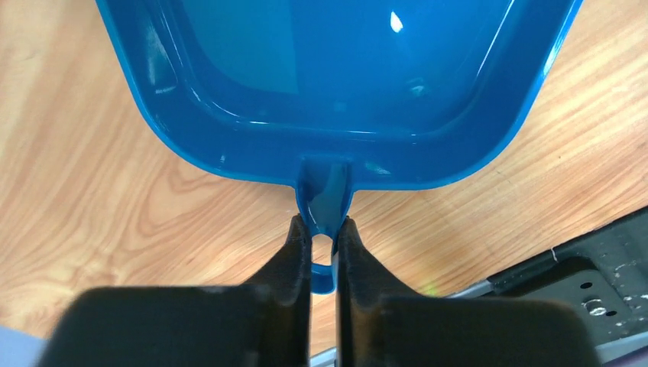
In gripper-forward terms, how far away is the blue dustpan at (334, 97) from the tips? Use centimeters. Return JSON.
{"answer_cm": 2.1}

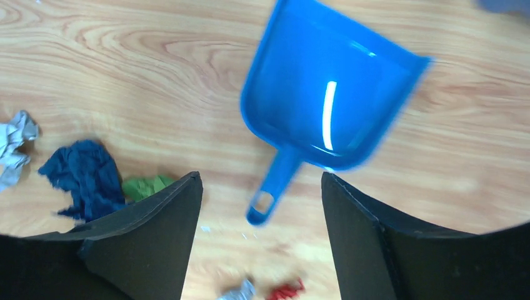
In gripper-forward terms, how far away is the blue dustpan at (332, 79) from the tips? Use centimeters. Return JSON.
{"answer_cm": 10.3}

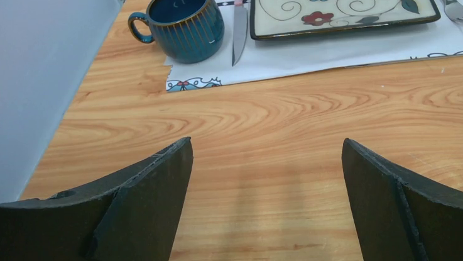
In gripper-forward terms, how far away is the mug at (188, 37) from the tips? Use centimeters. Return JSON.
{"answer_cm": 17.1}

